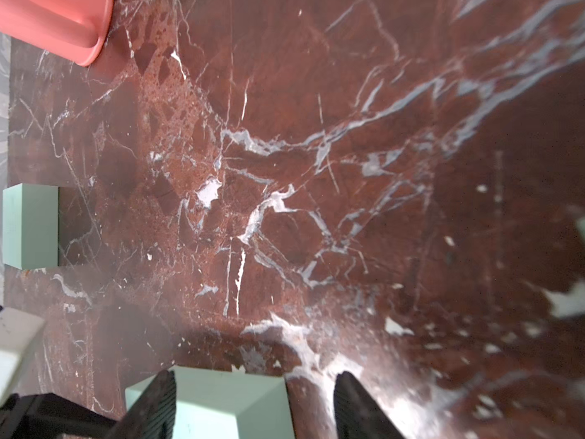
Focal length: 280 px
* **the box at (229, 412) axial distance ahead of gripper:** 0.7 centimetres
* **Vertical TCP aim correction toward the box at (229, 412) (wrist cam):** Down
